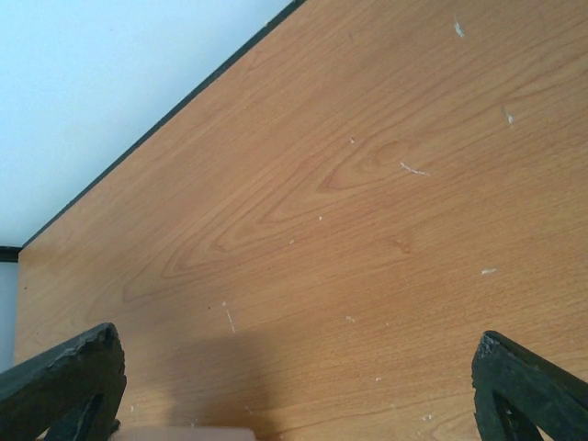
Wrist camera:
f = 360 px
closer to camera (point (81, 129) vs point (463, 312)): point (463, 312)
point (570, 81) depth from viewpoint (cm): 21.2
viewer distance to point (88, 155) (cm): 55.4
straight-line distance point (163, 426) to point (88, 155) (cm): 40.4
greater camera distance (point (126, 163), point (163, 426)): point (126, 163)
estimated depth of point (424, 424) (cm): 23.3
